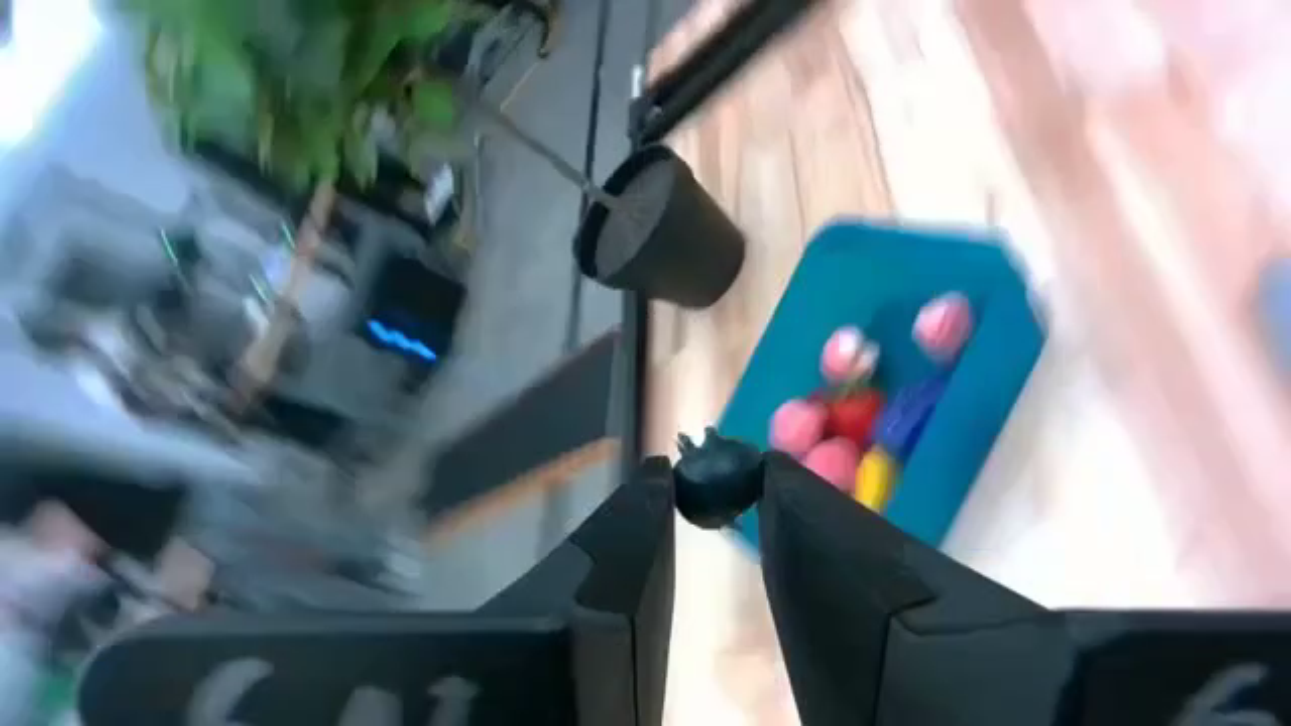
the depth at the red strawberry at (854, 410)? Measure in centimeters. 36.8 centimeters
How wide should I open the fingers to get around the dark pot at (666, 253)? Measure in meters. 0.140 meters
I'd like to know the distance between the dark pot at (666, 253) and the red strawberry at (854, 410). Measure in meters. 0.194 meters
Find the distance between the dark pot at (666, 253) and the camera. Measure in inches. 19.3 inches
